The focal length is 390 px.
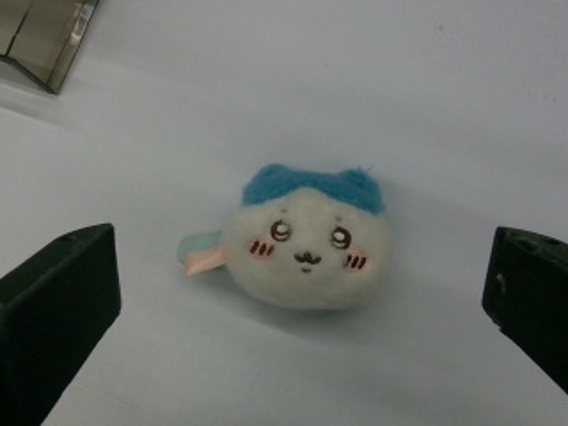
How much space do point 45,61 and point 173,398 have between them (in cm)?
16.8

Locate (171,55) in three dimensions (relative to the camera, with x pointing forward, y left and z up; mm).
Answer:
(186, 55, 77)

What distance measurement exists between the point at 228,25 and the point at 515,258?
0.166 meters

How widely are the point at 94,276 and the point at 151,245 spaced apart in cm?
9.1

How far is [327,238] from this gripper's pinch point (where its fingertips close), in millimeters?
22

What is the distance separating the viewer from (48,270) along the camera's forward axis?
2.57 inches

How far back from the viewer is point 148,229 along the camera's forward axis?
0.168 meters

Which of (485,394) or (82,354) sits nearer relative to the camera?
(82,354)

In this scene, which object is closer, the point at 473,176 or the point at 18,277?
the point at 18,277

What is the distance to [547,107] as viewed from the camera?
0.592ft

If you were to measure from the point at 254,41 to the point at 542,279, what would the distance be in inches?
6.33

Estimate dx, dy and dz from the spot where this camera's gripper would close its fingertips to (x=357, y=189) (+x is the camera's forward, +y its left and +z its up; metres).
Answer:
(0.028, -0.023, 0.015)

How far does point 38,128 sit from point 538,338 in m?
0.207

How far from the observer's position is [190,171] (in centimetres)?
17.4

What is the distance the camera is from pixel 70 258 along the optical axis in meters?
0.070

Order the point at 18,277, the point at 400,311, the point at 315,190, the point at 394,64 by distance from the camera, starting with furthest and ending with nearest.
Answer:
the point at 394,64, the point at 400,311, the point at 315,190, the point at 18,277

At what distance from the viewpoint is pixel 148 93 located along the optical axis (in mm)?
182

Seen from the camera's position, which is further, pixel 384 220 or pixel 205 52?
pixel 205 52

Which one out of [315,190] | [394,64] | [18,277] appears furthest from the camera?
[394,64]

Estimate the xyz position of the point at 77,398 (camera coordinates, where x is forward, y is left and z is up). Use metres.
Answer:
(0.154, 0.085, -0.076)

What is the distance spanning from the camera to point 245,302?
6.37 inches

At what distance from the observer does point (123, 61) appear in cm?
18.6

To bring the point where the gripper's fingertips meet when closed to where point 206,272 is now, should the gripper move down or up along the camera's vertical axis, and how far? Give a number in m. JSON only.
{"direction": "down", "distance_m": 0.019}

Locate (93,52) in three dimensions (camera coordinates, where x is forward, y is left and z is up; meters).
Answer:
(0.187, 0.095, 0.080)

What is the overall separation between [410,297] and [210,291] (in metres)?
0.084

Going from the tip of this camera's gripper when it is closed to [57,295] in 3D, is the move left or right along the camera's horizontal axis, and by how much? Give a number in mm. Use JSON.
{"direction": "left", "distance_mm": 43}

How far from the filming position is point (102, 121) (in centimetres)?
17.9
